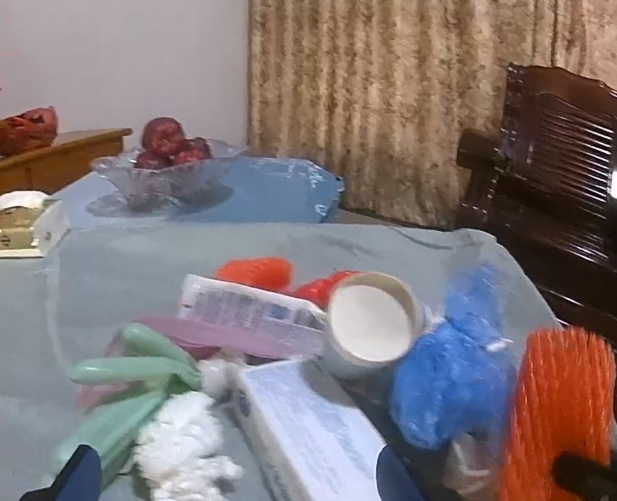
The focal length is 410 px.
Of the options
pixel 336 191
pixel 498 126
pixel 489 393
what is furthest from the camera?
pixel 498 126

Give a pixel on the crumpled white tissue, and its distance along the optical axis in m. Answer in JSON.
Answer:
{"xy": [186, 470], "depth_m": 0.169}

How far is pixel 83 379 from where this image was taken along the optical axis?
17.2 cm

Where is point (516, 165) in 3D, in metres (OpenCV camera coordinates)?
(0.913, -0.409, 1.598)

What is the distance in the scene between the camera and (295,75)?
229.9 cm

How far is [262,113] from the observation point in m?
2.490

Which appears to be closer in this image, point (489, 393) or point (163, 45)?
point (489, 393)

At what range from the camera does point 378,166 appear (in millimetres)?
2241

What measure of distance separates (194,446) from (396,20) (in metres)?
2.273

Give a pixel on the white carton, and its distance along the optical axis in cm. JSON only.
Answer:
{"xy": [312, 450], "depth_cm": 18.5}

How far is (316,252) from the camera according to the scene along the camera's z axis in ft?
1.519

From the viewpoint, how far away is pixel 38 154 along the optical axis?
107.8 cm

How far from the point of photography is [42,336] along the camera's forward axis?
1.000ft

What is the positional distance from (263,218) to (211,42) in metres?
1.968

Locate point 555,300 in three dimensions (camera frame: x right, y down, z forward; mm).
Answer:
(803, 111, 1138)

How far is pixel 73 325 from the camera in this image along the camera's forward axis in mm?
322

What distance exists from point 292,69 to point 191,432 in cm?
242.2

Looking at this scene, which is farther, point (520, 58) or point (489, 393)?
point (520, 58)

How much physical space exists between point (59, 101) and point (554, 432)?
1.897 metres
